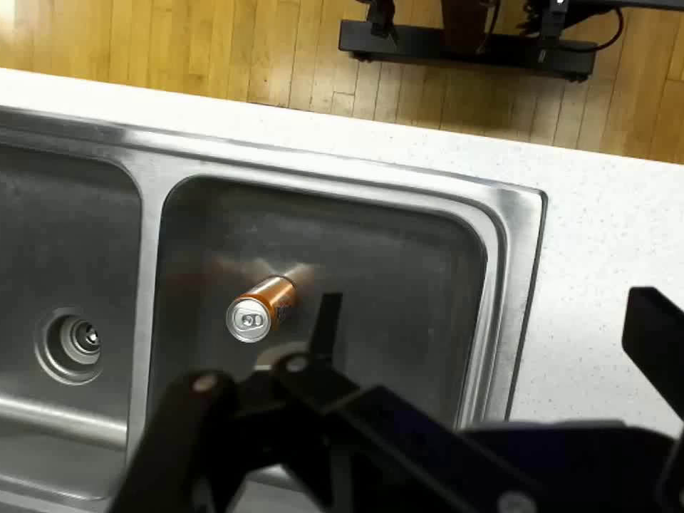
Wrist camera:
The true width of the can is 5.7 centimetres.
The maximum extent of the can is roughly 10.5 centimetres.
